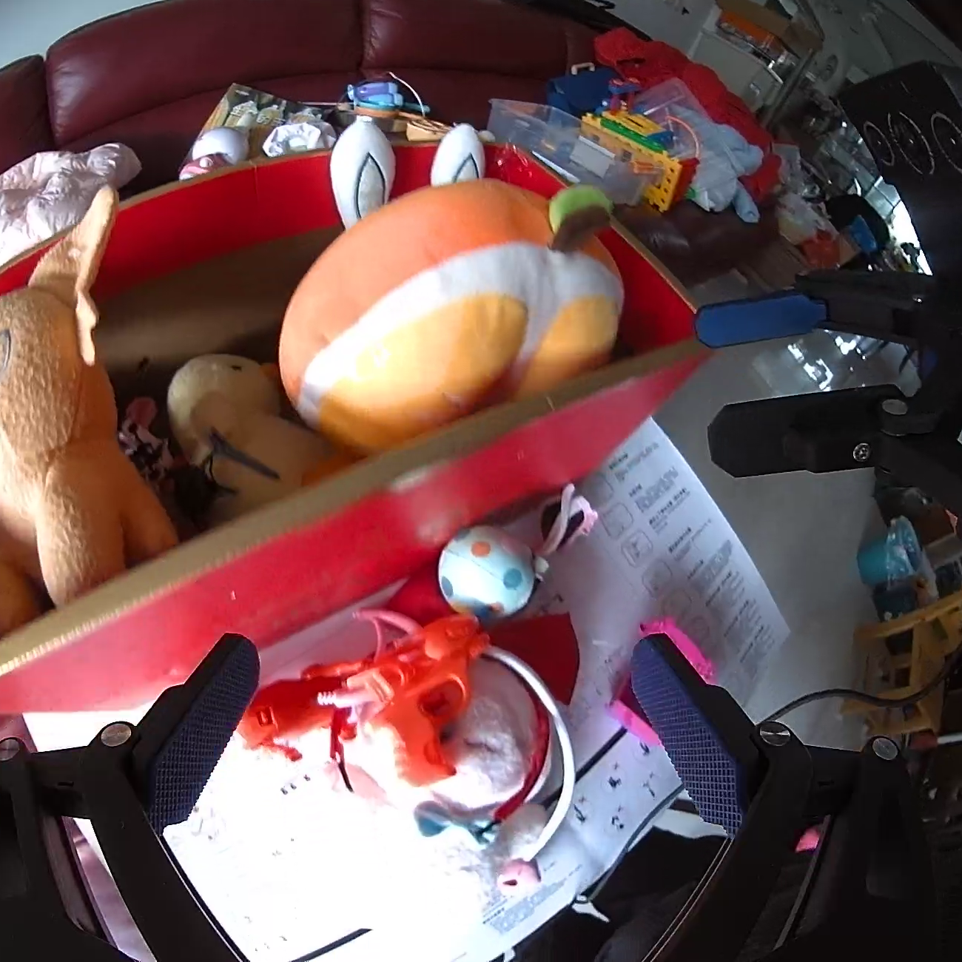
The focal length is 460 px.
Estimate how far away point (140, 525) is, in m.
0.17
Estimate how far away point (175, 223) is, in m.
0.23
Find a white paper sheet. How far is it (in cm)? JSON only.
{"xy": [318, 850], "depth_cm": 28.1}
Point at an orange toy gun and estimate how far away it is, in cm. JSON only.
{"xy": [376, 696], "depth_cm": 28.6}
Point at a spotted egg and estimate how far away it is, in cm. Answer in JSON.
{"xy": [488, 573], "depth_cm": 32.0}
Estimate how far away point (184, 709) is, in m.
0.08
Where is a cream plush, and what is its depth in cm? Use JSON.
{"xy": [228, 414], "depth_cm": 28.3}
